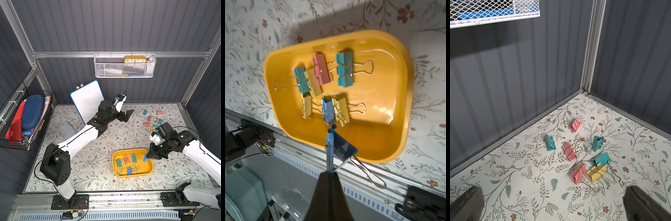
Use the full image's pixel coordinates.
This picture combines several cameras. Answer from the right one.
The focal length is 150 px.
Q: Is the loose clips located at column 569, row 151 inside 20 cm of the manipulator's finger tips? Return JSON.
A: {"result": false}
